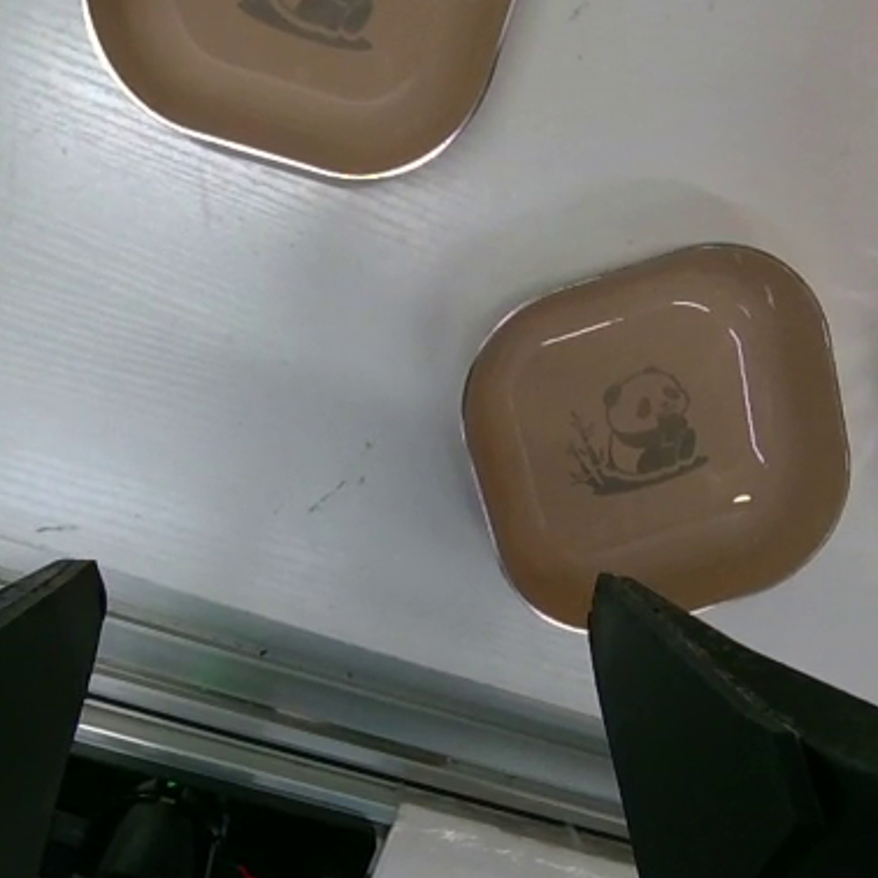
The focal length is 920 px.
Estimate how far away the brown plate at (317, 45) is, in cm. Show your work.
True span ≈ 14.1 cm
Opposite edges: (103, 48), (498, 48)
Span in pixels = 498 − 103 = 395 px
Distance = focal length × true span ÷ span in pixels = 920 × 14.1 ÷ 395 = 32.8 cm
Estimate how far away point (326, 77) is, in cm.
33.8
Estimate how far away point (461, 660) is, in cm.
41.2
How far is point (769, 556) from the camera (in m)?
0.38
